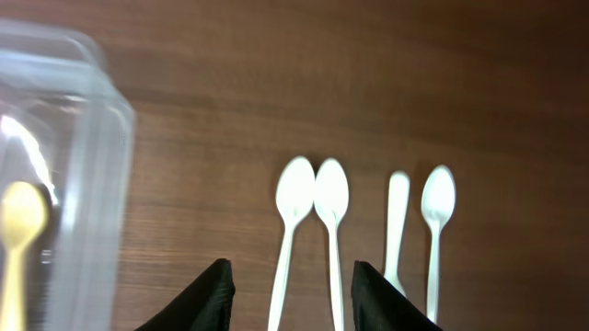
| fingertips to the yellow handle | 0.224 m to the left, then 0.142 m down, then 0.095 m forward |
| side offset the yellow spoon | 0.226 m to the left |
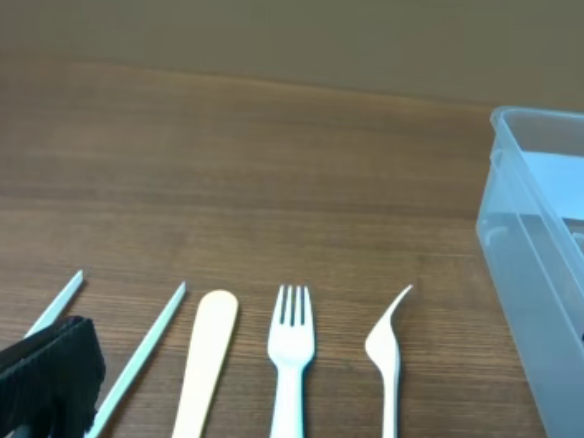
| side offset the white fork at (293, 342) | 0.036 m to the left |
